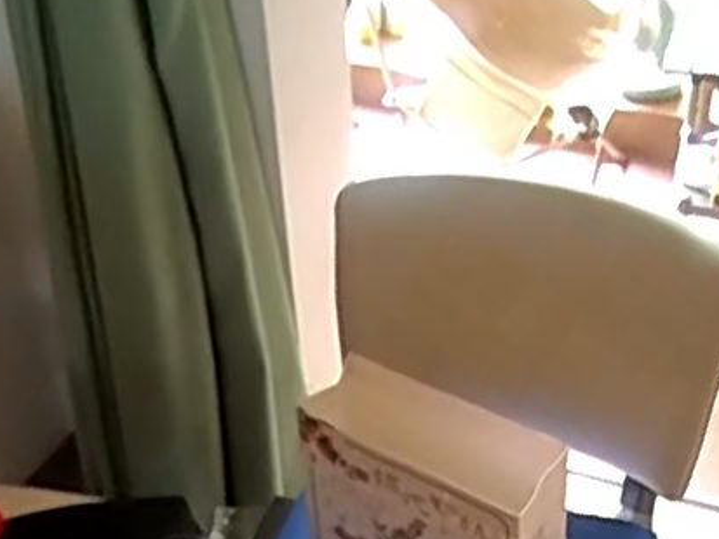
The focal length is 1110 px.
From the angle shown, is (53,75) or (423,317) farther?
(53,75)

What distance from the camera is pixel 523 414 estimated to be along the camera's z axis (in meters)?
1.25

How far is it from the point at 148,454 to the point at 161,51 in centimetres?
60.2

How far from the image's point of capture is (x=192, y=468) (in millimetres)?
1655

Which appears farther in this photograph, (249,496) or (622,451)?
(249,496)

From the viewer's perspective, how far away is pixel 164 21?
1.37 m

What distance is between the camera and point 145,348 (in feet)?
5.21

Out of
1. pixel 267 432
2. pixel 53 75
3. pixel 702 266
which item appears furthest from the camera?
pixel 267 432

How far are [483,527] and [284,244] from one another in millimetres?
694

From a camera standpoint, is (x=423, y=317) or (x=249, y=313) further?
(x=249, y=313)

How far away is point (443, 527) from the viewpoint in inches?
40.88

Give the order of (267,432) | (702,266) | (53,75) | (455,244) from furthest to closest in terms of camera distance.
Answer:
(267,432) → (53,75) → (455,244) → (702,266)

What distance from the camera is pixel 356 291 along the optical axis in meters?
1.26

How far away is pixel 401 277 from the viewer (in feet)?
4.07

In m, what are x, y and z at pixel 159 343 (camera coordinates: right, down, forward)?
(-0.272, 0.103, 1.576)

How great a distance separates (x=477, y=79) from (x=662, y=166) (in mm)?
735

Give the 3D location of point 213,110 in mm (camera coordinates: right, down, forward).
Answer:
(-179, -197, 1434)

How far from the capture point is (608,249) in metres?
1.11

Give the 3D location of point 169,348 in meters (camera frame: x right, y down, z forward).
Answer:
(-0.259, 0.111, 1.581)

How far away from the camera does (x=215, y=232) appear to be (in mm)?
1496

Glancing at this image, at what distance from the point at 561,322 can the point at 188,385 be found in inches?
25.20

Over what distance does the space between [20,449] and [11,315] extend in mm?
211

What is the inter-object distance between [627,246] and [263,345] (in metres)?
0.62
